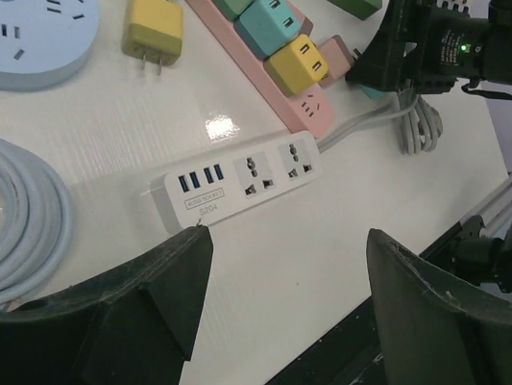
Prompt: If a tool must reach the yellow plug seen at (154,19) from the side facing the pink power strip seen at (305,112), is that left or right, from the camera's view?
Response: right

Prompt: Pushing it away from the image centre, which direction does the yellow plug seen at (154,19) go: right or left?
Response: left

